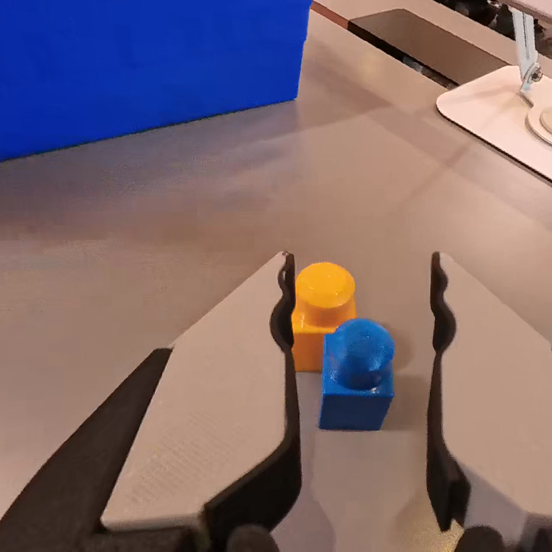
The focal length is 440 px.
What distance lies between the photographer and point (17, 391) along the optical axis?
0.23 metres

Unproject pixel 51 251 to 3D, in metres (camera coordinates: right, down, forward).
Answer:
(-0.124, -0.012, 0.294)

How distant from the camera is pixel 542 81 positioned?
438mm

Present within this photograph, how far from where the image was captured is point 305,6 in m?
0.35

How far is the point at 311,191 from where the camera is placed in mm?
329

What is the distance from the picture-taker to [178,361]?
0.309 feet

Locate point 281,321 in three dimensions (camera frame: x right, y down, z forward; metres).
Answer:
(0.003, 0.011, 0.105)

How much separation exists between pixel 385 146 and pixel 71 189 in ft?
0.76

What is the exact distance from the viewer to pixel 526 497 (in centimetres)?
5.7

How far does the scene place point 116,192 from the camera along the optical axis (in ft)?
1.08

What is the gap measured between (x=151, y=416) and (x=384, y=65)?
472 mm

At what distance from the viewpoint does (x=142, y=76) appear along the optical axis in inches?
13.40

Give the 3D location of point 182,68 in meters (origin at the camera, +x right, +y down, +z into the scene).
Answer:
(-0.059, -0.147, 0.346)

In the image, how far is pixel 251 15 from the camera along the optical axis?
13.24 inches
